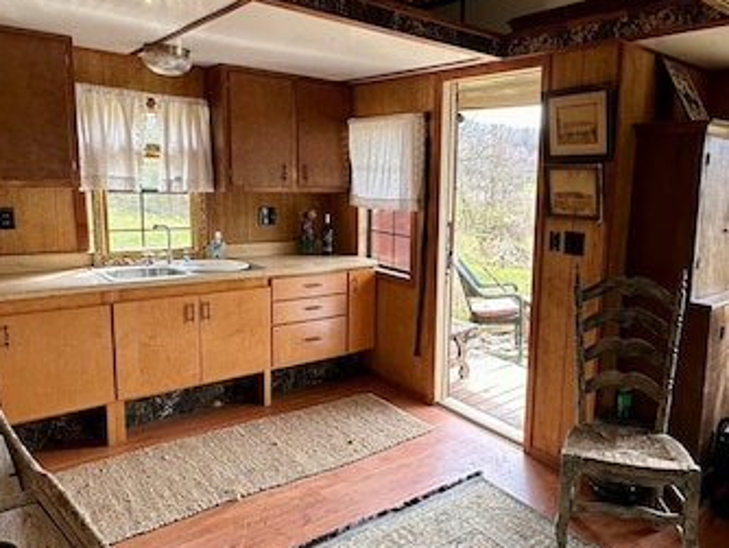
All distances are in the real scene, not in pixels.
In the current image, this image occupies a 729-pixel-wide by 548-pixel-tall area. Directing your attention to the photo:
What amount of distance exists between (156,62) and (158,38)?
246 millimetres

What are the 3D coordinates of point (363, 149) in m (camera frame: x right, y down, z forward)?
(0.03, -0.92, 4.31)

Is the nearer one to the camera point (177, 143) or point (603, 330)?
point (603, 330)

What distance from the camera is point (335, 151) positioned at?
4433mm

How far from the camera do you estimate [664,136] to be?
2.53m

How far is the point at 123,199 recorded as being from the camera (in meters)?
3.99

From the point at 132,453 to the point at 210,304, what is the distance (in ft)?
2.98

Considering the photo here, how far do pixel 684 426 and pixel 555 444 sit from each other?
0.71 m

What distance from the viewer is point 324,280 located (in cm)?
416

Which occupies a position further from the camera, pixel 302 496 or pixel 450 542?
pixel 302 496

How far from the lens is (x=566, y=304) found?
2.93 m

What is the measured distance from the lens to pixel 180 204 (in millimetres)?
4183

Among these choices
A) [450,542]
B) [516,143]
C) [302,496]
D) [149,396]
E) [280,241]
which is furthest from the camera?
[516,143]

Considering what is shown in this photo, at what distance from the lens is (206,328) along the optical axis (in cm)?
374

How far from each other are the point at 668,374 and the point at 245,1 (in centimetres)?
229

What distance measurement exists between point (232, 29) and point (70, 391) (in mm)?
2075

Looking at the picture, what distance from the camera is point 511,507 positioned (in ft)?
8.80

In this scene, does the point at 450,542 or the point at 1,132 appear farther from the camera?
the point at 1,132

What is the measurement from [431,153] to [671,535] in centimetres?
260

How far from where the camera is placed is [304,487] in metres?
3.01

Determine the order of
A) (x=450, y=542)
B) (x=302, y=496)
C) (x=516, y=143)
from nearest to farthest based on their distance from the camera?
(x=450, y=542) < (x=302, y=496) < (x=516, y=143)

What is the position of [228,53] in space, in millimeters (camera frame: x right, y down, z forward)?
(-750, -1284, 3521)

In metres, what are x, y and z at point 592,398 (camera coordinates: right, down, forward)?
(1.22, 0.66, 2.90)
